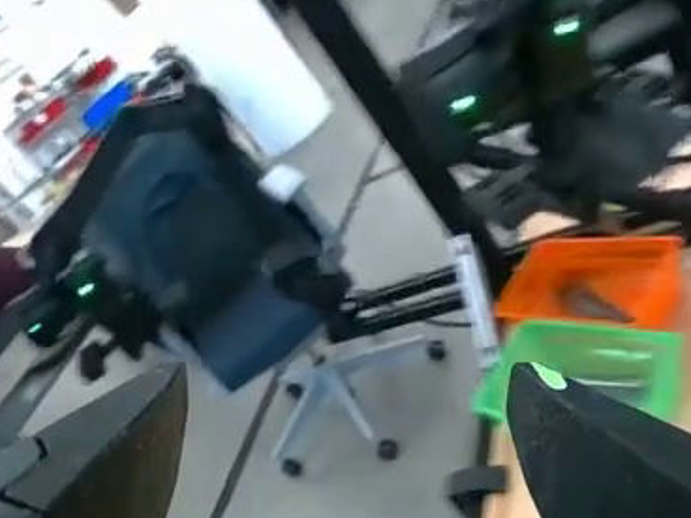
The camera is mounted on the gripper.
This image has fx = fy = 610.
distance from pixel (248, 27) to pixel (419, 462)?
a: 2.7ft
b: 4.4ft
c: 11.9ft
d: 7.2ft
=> c
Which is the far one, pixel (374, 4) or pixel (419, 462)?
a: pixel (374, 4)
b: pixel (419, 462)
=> a
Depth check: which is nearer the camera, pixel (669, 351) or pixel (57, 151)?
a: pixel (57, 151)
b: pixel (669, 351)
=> b
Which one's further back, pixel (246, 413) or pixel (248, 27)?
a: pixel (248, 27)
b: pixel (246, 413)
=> a
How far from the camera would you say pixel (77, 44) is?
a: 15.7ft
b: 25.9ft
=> a
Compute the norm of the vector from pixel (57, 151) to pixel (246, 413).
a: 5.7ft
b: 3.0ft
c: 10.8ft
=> c
